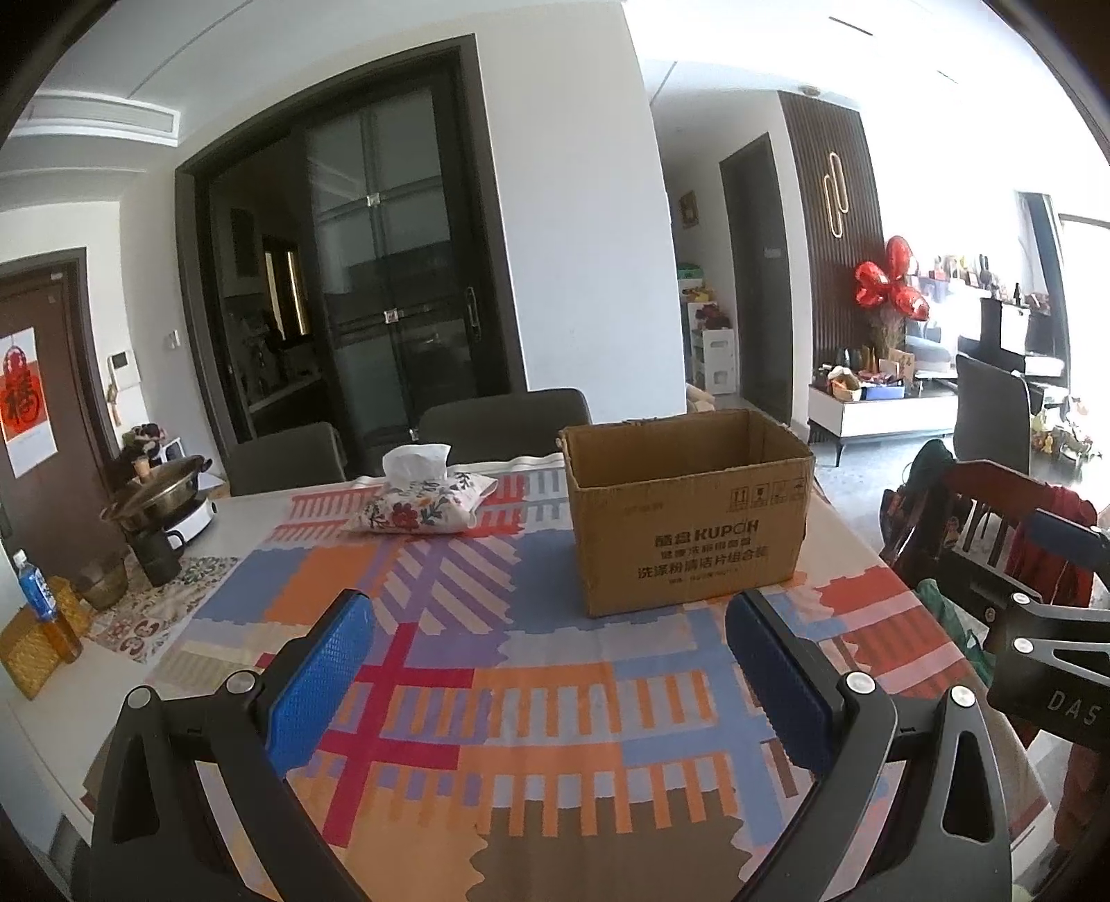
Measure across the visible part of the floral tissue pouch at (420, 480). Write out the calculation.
Physical span ≈ 13.2 cm
Edges: (420, 532), (421, 444)
Span in the image = √((421 - 420)² + (532 - 444)²) = 88 px
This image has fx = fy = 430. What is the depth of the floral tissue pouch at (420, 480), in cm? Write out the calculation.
Distance = focal length × physical span / span in the image = 430 × 13.2 / 88 = 64.5 cm
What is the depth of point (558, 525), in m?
0.588
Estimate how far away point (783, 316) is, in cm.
258.8
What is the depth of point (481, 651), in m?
0.387
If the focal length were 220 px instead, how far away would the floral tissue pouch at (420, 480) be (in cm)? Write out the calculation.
Distance = focal length × physical span / span in the image = 220 × 13.2 / 88 = 33.0 cm
